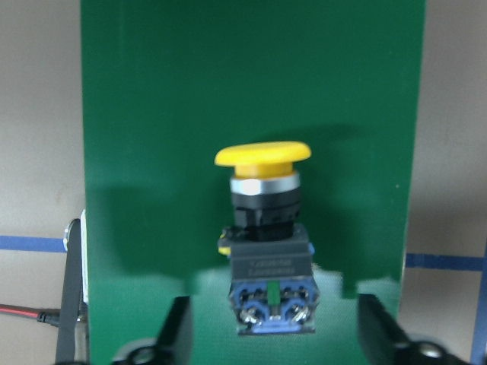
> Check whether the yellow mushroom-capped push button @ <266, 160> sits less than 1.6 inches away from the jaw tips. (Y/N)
N
